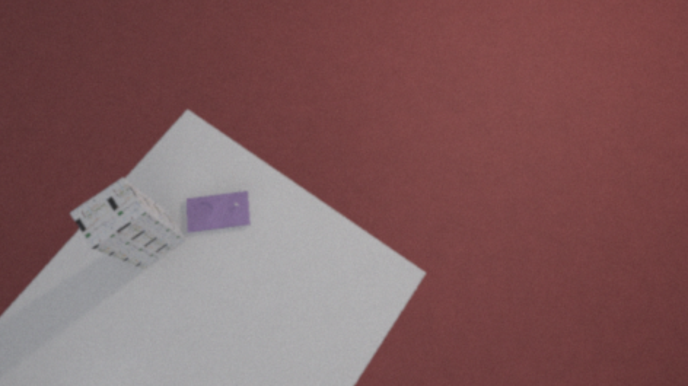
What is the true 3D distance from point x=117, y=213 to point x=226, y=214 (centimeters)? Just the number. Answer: 28.9
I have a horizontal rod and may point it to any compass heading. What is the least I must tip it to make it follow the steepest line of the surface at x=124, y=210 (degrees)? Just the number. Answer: 0
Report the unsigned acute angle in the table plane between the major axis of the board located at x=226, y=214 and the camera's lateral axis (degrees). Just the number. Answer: 8
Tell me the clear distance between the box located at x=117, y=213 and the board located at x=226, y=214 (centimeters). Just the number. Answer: 1.2
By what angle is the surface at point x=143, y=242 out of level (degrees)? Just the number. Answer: 90
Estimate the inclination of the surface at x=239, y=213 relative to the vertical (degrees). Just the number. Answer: 89
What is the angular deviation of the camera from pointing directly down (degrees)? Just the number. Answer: 17
